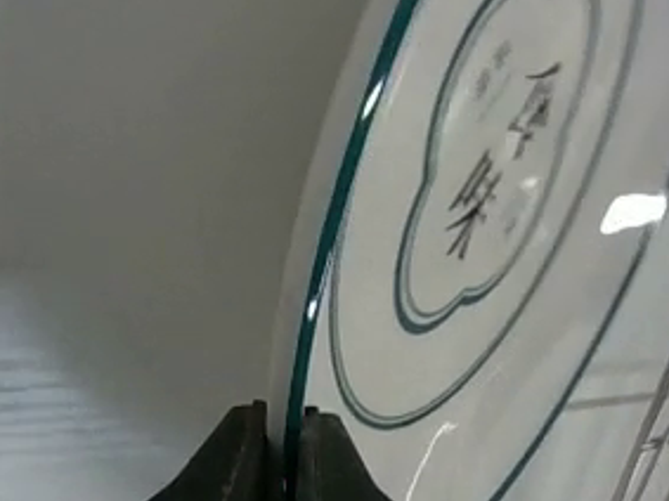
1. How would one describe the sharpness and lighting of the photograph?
The image is somewhat soft and dimly lit, with bright reflections on the glossy surface.
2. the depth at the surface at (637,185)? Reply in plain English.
Maybe 27.9 cm.
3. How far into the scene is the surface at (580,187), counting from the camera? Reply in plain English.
It's roughly 25.4 cm from the lens.
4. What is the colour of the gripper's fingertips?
Black
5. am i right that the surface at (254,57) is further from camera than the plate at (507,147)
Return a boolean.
false
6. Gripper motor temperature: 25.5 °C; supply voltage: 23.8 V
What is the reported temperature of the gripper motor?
25.5 °C
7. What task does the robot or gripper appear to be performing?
The gripper appears to be grasping or holding a plate by its rim.
